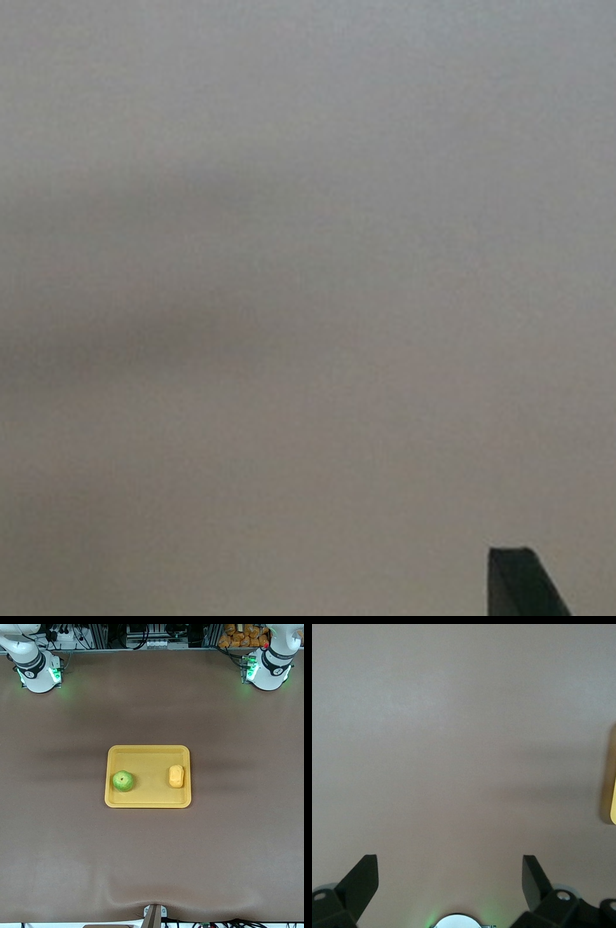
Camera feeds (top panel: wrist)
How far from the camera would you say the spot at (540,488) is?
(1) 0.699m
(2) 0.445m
(1)
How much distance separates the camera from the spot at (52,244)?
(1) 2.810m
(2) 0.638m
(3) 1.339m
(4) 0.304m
(2)
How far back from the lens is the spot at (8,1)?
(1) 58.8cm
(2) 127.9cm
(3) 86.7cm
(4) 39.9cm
(1)
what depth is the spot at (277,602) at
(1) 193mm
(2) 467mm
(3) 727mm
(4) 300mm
(3)
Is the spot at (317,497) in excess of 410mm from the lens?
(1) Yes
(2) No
(1)
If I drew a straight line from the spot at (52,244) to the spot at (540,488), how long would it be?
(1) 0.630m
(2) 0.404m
(2)
